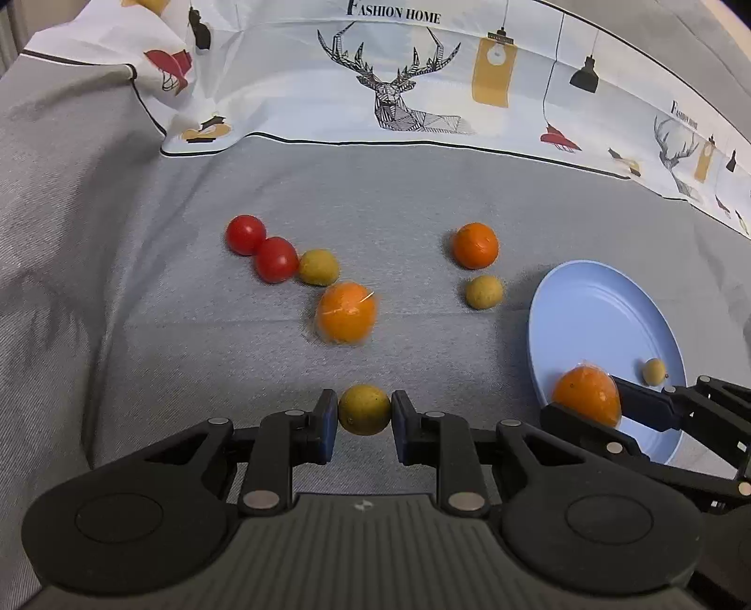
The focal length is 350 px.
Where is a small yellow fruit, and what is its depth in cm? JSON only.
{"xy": [364, 405], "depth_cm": 14.3}
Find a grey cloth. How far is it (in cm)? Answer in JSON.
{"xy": [136, 331], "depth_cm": 21.8}
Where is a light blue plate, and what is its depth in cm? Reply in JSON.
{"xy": [587, 314], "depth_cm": 27.8}
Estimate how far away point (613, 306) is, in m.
0.286
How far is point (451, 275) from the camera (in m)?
0.285
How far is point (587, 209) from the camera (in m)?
0.357
